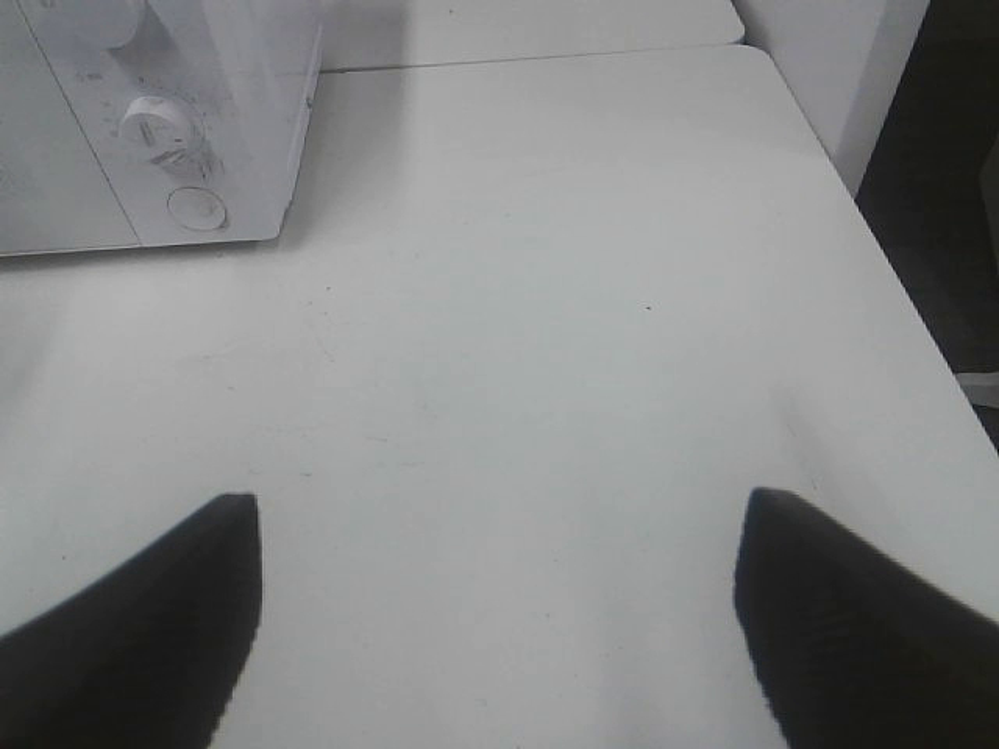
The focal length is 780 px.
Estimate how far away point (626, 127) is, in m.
0.63
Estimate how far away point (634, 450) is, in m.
0.42
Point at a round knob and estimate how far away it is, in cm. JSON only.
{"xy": [158, 124], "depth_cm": 44.0}
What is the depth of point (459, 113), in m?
0.65
